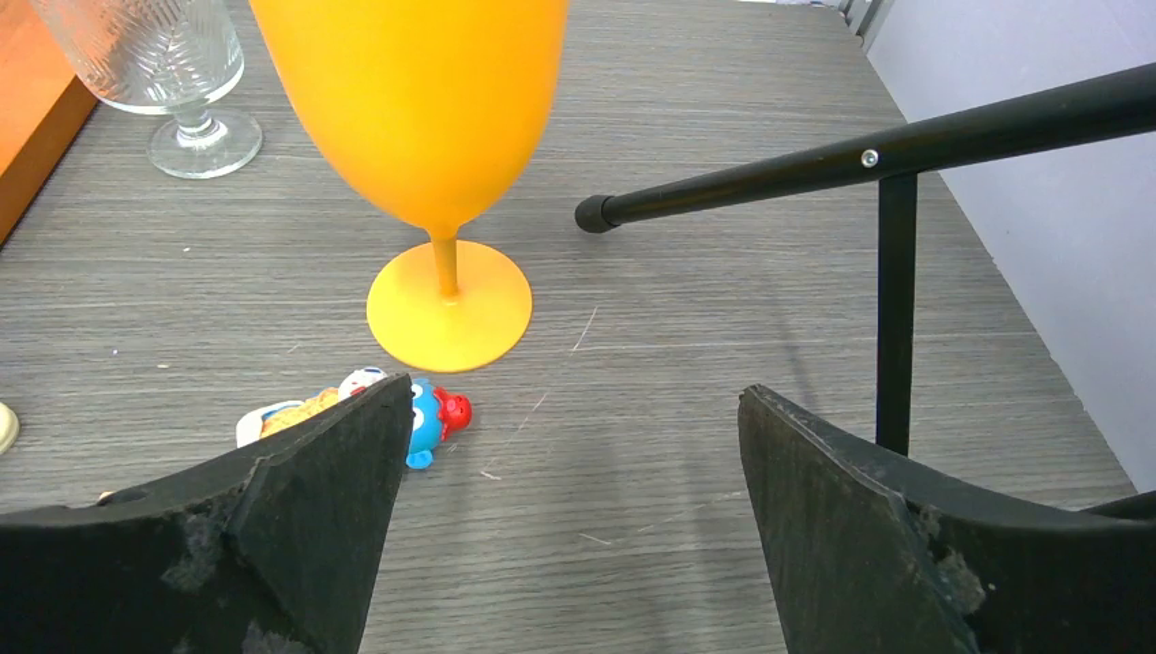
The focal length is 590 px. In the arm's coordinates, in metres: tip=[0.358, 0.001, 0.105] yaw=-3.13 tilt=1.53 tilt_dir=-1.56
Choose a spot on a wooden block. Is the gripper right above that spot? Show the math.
Wooden block: pixel (45, 108)
Going straight down, the gripper lands at: (550, 519)
Gap right in the picture ≈ -0.260 m
Gap up in the picture ≈ 0.186 m
Picture right, in the arm's axes = (cos(yaw), sin(yaw)) = (cos(-3.13), sin(-3.13)) = (-1.000, -0.012)
Picture up, in the arm's axes = (-sin(yaw), cos(yaw)) = (0.012, -1.000)
Move = gap right × picture right + gap up × picture up = -0.260 × (-1.000, -0.012) + 0.186 × (0.012, -1.000) = (0.262, -0.183) m
Goal = tip + move = (0.358, 0.001) + (0.262, -0.183) = (0.620, -0.182) m
Length of the move = √(0.262² + (-0.183)²) = 0.320 m
Lined up (within 0.02 m)? 0.320 ≥ 0.02, so no
